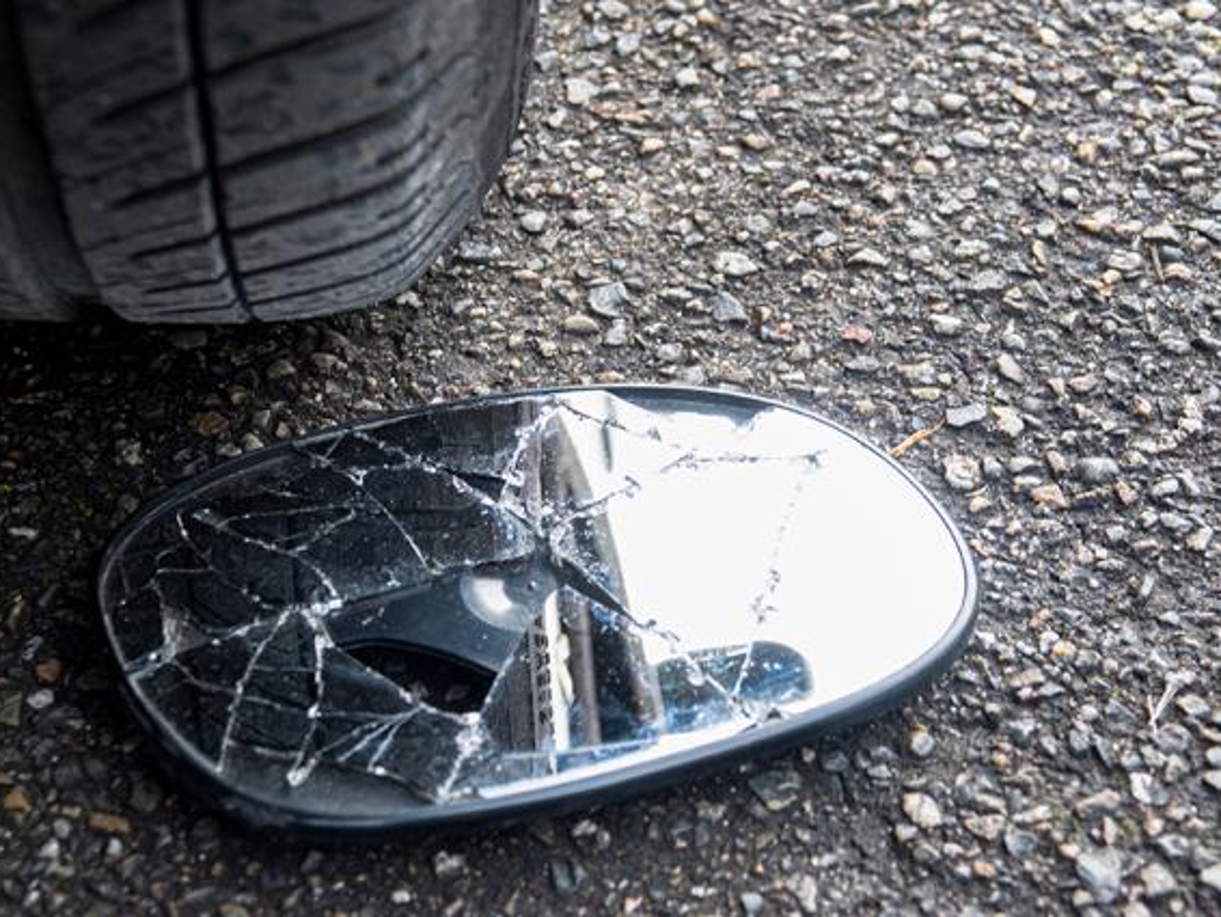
What is the real-world size of the mirror frame edge at its longest, in m? Number only.

0.161

What is the real-world size of the cracked mirror glass at its longest, in m? Number only.

0.172

